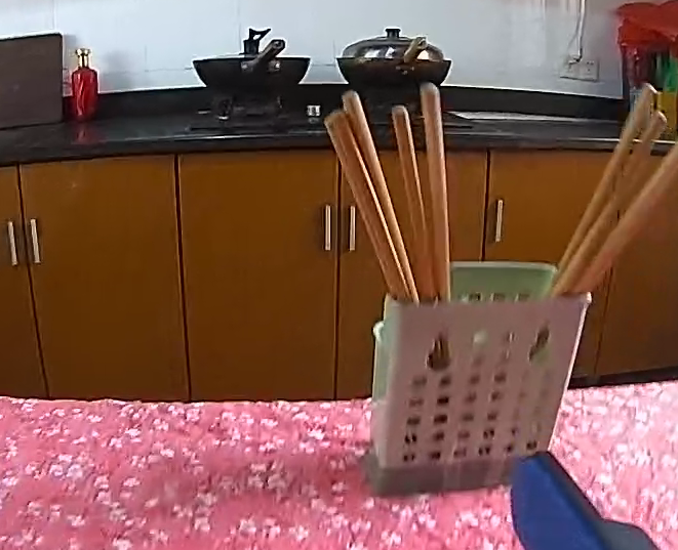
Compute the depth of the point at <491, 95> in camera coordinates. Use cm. 202.2 centimetres
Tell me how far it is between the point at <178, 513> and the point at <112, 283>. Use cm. 115.6 centimetres
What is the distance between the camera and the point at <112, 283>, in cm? 143.5 centimetres
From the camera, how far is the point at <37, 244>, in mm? 1370 millimetres
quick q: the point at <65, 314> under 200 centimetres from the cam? Yes
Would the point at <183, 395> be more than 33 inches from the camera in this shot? Yes
